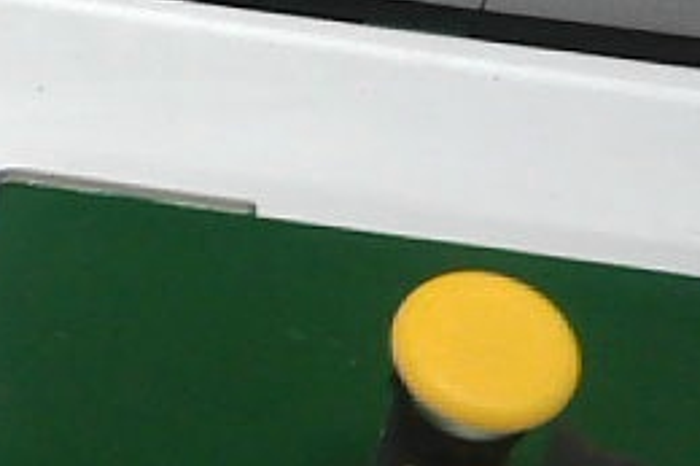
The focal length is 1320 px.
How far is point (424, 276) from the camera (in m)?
0.38
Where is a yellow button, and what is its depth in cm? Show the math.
Location: (485, 351)
Opposite edges: (394, 355), (580, 355)
Apparent size = 580 - 394 = 186 px
Real size ≈ 3.7 cm
Depth = focal length · real size / apparent size = 1320 · 3.7 / 186 = 26.3 cm
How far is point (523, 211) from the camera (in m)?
0.49
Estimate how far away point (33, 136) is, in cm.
48.9
